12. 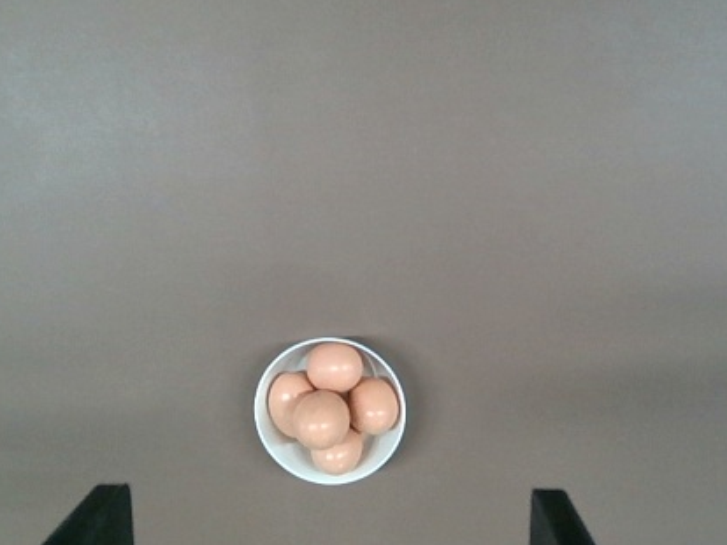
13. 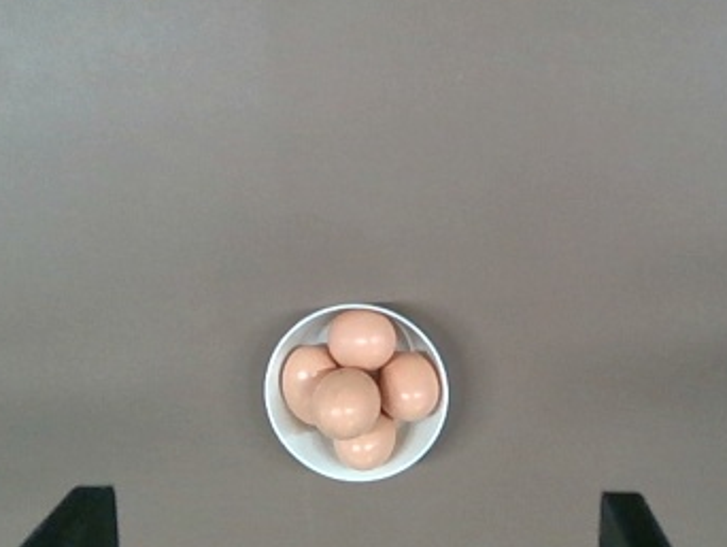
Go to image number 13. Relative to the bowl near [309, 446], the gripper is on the right.
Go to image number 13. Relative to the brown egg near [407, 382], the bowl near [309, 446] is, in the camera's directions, 6.5 cm to the left, 4.6 cm down and 1.9 cm forward.
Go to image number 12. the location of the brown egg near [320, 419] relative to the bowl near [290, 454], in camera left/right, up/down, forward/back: 2.7 cm to the right, 3.6 cm up and 3.1 cm back
